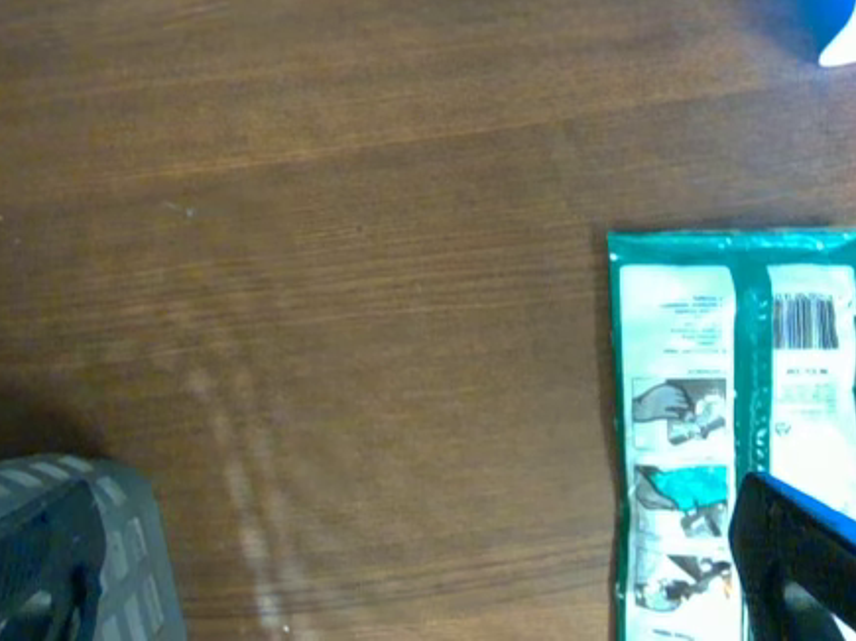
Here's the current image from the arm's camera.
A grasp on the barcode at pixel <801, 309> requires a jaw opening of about 3.3 cm.
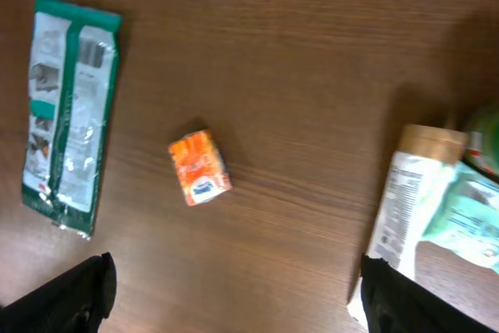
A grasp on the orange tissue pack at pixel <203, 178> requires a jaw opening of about 5.4 cm.
